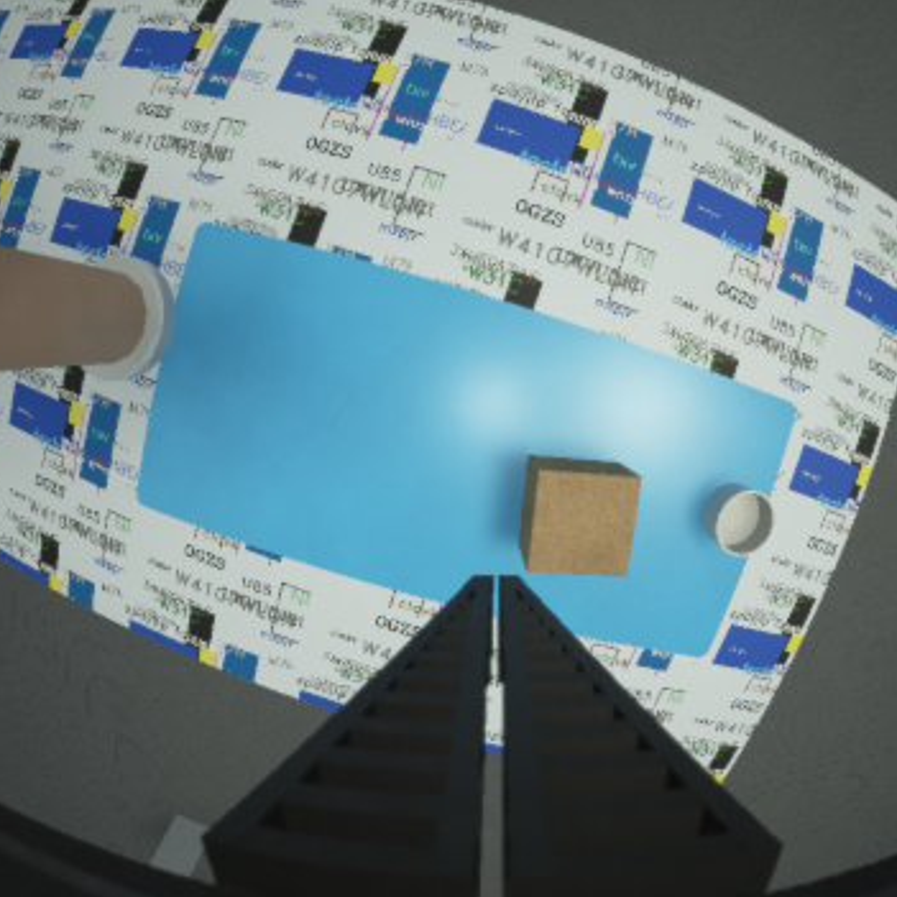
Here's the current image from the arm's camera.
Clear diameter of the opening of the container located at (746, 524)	44 mm
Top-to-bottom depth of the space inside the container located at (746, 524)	20 mm
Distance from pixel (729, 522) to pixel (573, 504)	140 mm
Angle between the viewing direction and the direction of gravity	9 degrees
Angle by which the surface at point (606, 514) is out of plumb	90 degrees
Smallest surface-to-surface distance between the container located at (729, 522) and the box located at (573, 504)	69 mm
